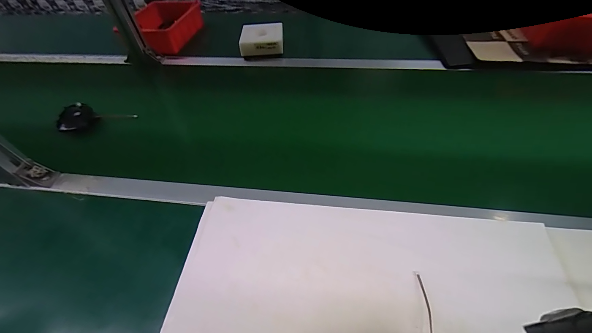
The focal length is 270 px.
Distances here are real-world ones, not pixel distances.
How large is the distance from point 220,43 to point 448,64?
186.3cm

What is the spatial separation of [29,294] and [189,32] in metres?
0.738

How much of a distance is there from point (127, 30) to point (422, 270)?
855 mm

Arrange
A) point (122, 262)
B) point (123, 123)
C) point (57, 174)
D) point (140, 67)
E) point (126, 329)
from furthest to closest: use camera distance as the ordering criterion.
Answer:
point (140, 67)
point (123, 123)
point (57, 174)
point (122, 262)
point (126, 329)

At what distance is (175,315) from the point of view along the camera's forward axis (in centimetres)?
34.0

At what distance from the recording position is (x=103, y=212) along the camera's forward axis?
1.458 feet

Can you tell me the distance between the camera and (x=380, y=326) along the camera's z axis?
0.317m

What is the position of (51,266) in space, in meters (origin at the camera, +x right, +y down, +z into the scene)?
(-0.360, 0.146, 0.399)

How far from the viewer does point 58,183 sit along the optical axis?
49.1 cm

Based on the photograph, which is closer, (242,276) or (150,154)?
(242,276)

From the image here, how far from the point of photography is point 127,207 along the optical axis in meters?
0.443

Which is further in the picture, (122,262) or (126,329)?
(122,262)

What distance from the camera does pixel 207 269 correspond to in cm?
37.1

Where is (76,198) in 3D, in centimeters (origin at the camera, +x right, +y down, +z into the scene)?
(-37.7, 5.5, 46.4)

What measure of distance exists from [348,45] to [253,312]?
2231 millimetres

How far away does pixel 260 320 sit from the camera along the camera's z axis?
0.336 meters

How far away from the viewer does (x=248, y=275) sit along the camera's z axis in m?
0.365

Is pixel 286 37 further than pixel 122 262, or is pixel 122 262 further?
pixel 286 37

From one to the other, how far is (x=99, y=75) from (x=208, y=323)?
2.526ft

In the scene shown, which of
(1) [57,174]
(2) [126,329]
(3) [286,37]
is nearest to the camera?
(2) [126,329]

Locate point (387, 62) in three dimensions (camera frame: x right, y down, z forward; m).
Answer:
(0.248, -0.281, 0.731)

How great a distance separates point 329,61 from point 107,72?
63.7 centimetres

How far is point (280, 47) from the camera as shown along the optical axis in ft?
2.411
